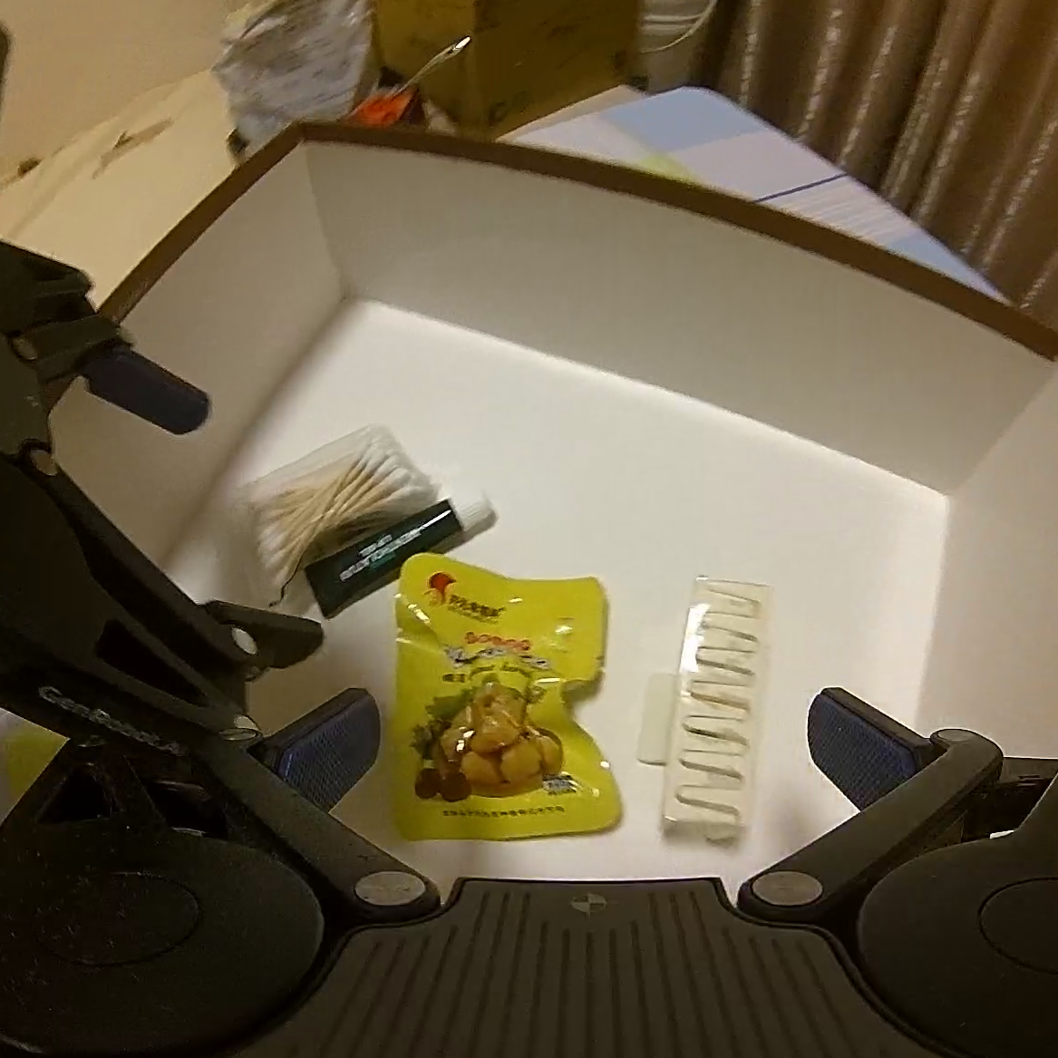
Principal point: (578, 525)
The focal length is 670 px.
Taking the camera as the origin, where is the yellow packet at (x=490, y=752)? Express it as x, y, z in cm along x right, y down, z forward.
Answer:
(-3.0, 7.9, 22.3)
